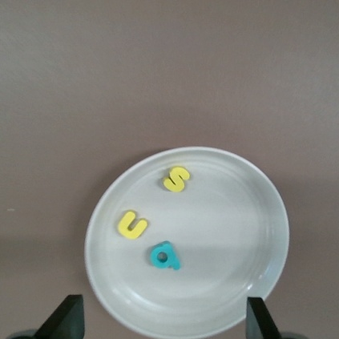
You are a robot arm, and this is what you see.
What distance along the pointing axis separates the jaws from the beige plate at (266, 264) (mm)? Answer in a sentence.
Looking down the gripper's axis, the fingertips are behind the beige plate at (266, 264) by 161 mm.
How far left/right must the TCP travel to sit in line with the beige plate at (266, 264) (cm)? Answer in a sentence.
The lateral move that lines the hand up with the beige plate at (266, 264) is 9.6 cm to the right.
